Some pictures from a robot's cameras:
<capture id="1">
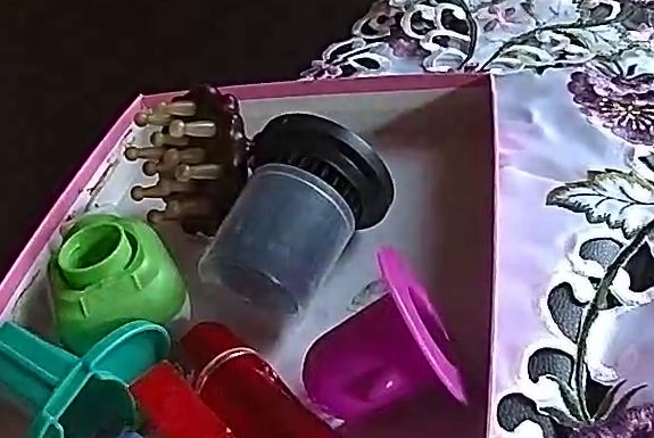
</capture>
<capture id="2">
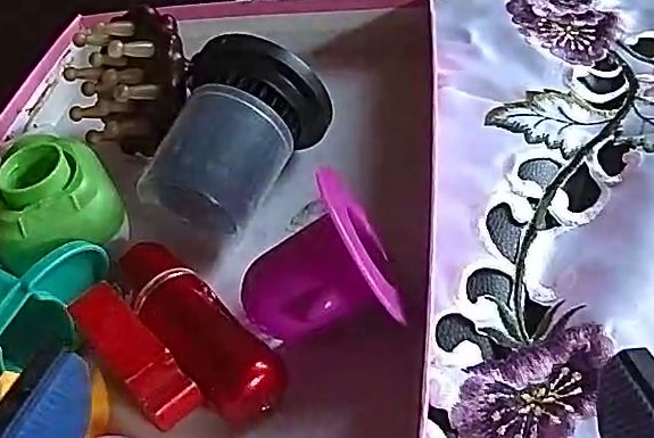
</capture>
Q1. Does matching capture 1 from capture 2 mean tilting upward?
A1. yes

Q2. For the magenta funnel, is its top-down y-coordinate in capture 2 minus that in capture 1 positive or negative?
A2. negative

